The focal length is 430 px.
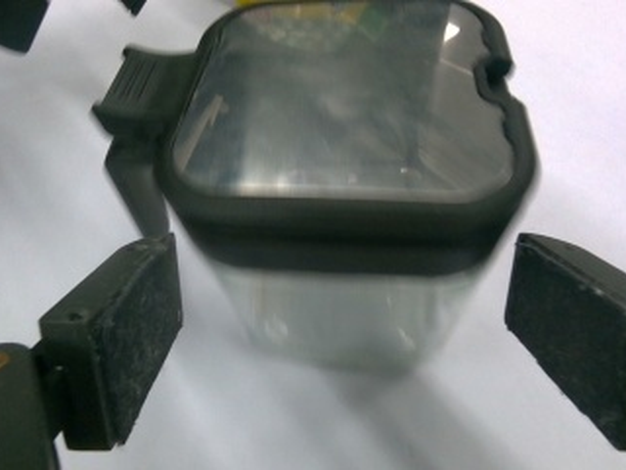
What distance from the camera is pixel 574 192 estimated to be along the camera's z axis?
17.8 centimetres

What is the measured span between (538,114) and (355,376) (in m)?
0.15

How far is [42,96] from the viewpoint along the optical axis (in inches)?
9.39

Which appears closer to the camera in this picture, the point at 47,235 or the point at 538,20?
the point at 47,235

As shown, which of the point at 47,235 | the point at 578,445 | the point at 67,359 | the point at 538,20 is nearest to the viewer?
the point at 67,359

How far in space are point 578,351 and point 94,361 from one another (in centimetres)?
8.2

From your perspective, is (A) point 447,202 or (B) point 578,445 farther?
(B) point 578,445

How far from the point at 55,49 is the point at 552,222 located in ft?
0.96

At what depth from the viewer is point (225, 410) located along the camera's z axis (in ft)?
0.46

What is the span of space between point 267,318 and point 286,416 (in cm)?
3.5

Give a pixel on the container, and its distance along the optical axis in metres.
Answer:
(341, 196), 0.077 metres

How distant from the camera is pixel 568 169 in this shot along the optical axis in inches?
7.27

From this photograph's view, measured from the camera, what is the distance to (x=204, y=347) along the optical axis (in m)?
0.15

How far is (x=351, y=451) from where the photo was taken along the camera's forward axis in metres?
0.13

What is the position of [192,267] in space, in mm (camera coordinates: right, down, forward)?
(-49, 13, 172)

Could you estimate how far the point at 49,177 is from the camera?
205 millimetres

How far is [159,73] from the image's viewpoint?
0.11 meters

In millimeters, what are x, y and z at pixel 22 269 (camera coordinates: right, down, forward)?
(-123, 14, 178)
